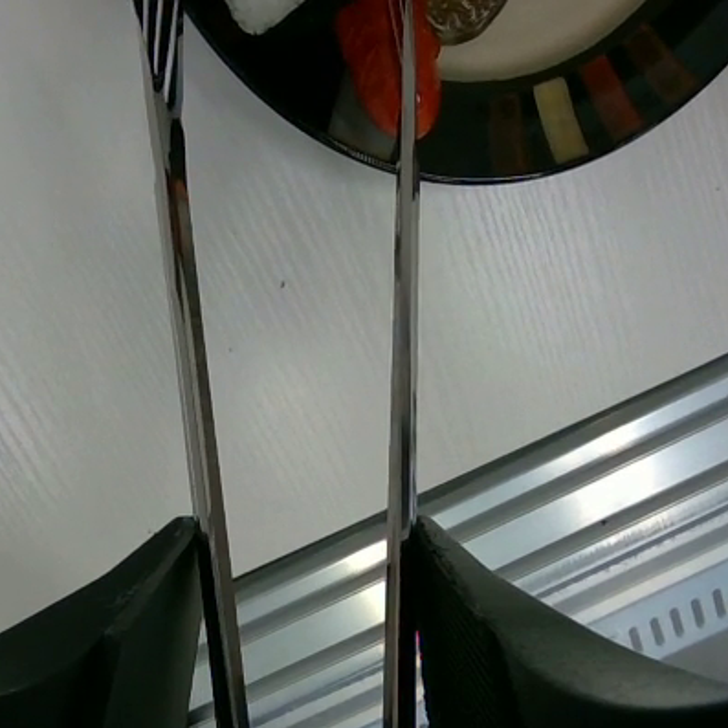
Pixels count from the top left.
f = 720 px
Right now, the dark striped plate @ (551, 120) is 18 cm from the gripper tips.
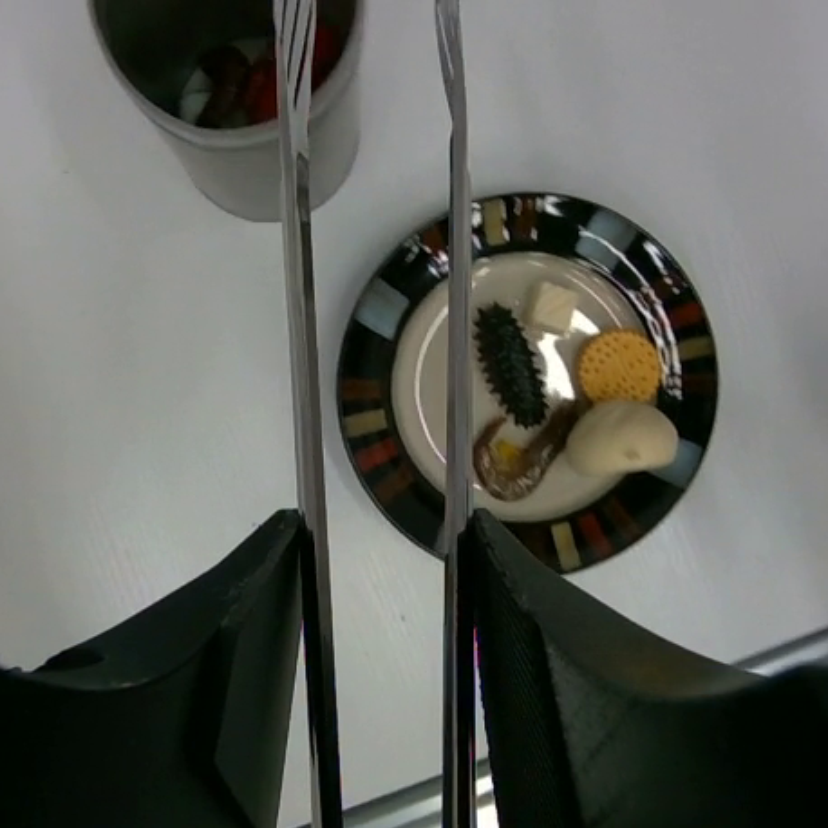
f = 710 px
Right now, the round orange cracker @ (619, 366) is 30 cm from the gripper tips.
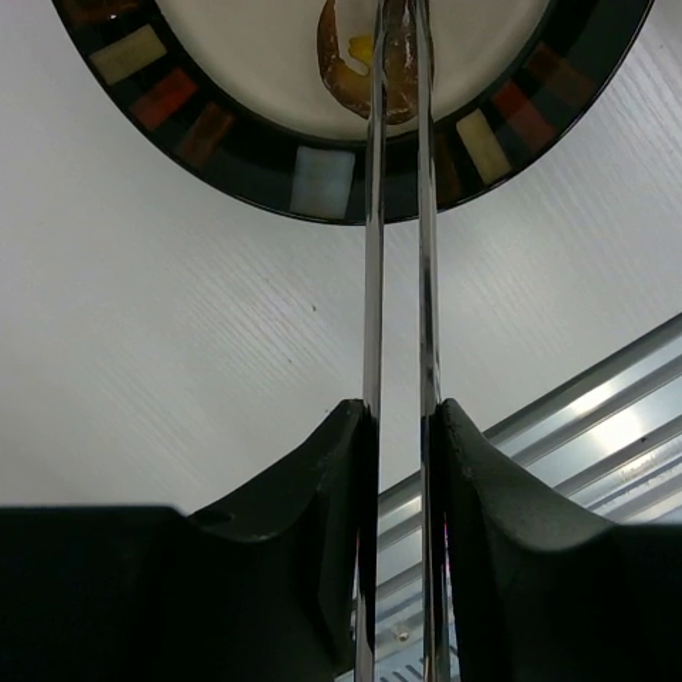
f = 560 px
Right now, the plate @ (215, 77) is 16 cm from the gripper tips.
